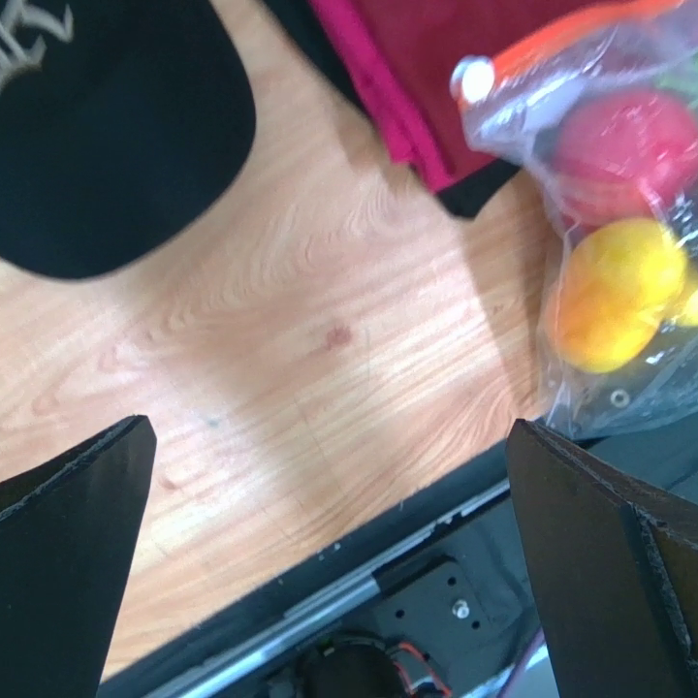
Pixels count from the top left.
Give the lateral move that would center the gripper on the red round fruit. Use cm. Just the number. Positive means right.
14.6

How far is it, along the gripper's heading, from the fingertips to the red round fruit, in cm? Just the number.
19.6

